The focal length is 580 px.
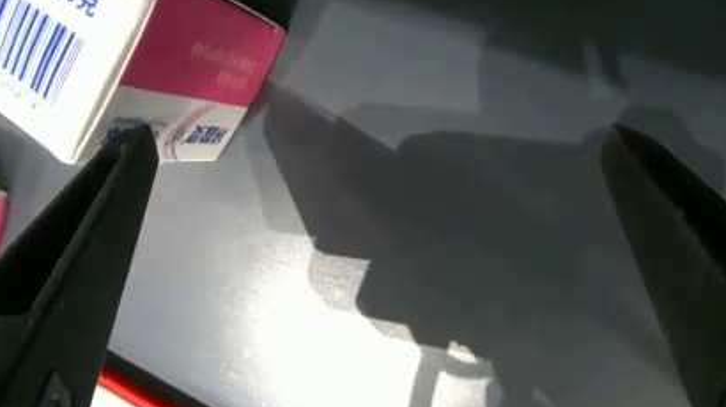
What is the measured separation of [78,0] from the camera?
114 mm

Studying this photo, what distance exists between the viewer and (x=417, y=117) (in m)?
0.16

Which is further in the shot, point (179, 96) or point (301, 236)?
point (301, 236)

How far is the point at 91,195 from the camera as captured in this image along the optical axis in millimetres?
100

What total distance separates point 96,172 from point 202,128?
5.7 cm

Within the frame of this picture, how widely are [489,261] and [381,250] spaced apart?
0.101 feet

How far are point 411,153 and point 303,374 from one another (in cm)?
7.8

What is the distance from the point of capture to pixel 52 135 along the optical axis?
12.1 cm

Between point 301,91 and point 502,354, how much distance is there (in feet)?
0.31

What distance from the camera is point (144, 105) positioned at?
0.13m

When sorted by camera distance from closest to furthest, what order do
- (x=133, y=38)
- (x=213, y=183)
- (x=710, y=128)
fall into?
(x=133, y=38) → (x=710, y=128) → (x=213, y=183)

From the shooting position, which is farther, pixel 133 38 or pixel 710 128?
pixel 710 128

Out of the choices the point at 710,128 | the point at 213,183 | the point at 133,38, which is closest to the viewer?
the point at 133,38

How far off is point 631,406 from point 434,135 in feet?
0.29

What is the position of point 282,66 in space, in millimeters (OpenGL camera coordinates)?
(-24, 41, -171)

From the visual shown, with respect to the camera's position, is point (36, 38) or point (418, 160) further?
point (418, 160)

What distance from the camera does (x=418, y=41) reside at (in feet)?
0.52

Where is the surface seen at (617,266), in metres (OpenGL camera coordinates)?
(0.066, -0.016, -0.157)

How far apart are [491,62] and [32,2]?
4.38 inches

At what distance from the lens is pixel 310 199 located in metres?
0.18

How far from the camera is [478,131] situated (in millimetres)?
160

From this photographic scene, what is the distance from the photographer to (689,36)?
142 millimetres

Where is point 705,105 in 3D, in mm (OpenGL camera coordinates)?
(83, 24, -145)
